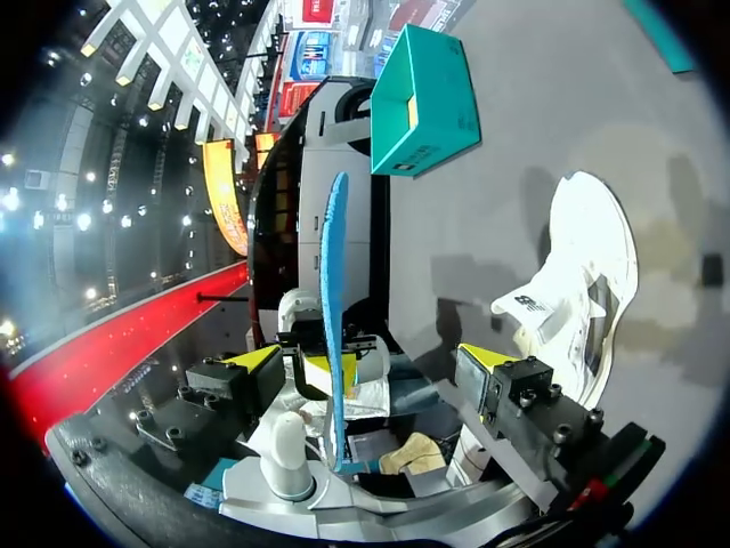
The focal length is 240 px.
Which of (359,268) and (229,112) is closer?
(359,268)

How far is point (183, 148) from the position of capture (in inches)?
162.48

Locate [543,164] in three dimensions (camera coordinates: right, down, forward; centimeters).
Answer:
(24.9, -14.0, 26.1)

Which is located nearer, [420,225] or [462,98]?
[462,98]

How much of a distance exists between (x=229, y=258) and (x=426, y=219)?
6848 millimetres

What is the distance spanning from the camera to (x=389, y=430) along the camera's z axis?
9.373ft

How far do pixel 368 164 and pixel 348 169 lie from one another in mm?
244

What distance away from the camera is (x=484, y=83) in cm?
34.2

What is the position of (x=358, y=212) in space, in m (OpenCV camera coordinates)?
(-0.130, -0.554, 2.652)

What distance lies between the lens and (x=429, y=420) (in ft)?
6.401

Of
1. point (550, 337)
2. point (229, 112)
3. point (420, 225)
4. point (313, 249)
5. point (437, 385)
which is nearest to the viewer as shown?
point (550, 337)

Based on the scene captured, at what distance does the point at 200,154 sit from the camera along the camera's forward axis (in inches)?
187.01

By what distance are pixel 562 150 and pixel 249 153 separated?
23.375 feet

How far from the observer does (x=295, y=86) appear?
17.914ft

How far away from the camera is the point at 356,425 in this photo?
2.785 m

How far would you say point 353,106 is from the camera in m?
2.540

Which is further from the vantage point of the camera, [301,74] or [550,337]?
[301,74]

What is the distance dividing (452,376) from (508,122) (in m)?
0.558

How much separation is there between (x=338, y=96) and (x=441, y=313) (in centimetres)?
285.0

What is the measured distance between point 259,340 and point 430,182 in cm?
271.0

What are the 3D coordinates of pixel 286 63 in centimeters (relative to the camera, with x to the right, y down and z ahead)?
(-256.2, -611.4, 520.9)

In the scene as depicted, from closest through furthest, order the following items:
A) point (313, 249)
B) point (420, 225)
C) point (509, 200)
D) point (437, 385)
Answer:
1. point (509, 200)
2. point (437, 385)
3. point (420, 225)
4. point (313, 249)

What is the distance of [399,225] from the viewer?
0.905 metres
